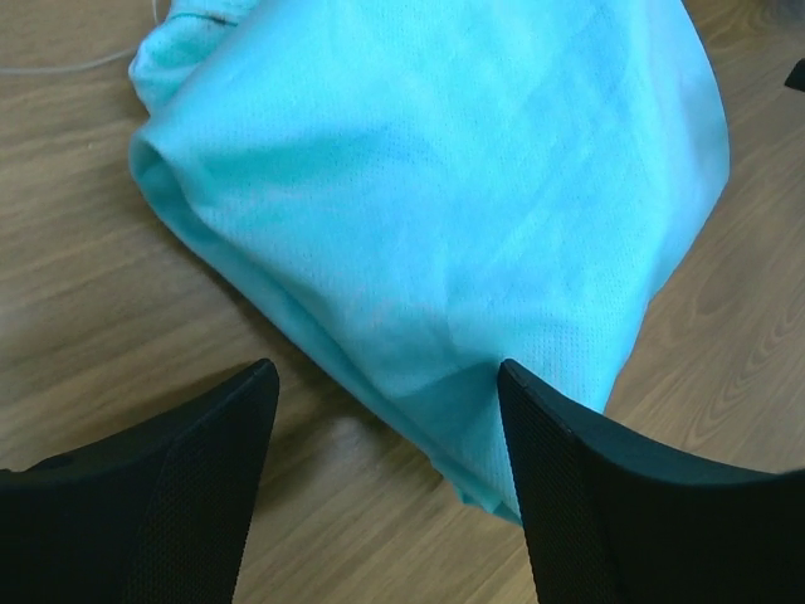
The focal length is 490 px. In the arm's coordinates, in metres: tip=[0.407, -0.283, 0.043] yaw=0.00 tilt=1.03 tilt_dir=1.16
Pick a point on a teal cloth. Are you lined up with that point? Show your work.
Teal cloth: at (448, 188)
Where the gripper would land if lowered vertically: (384, 370)
Error right in the image ≈ 0.013 m
Error up in the image ≈ 0.053 m
Image right, in the arm's axes = (cos(yaw), sin(yaw)) = (cos(0.00), sin(0.00)) = (1.000, 0.000)
Image up, in the arm's axes = (-sin(yaw), cos(yaw)) = (0.000, 1.000)
Move = error right * image right + error up * image up = 0.013 * (1.000, 0.000) + 0.053 * (0.000, 1.000) = (0.013, 0.053) m
New position = tip + move = (0.407, -0.283) + (0.013, 0.053) = (0.420, -0.230) m
Length of the move = sqrt(0.013^2 + 0.053^2) = 0.055 m
Lined up (within 0.02 m)? 0.055 >= 0.02, so no
